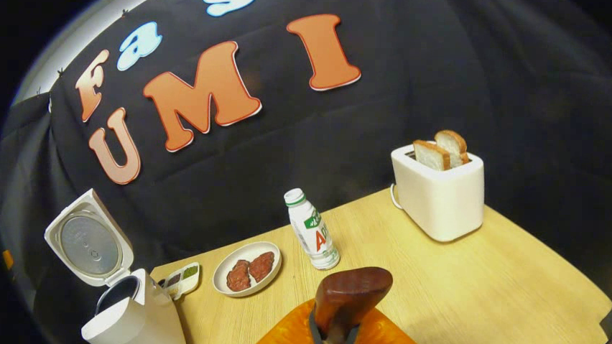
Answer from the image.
What depth would a depth sensor at the camera report for the spoon at [349, 292]?
A: 7.3cm B: 4.0cm C: 13.5cm D: 24.9cm

A

How far back from the lens is the dish at [247, 268]?
A: 105.0cm B: 52.5cm

B

Which object, the bottle at [313, 229] or the table at [480, 285], has more distance to the camera?
A: the table B: the bottle

B

Distance of the toaster at [439, 190] from the lens?
A: 21.6cm B: 14.6cm C: 32.0cm D: 47.3cm

C

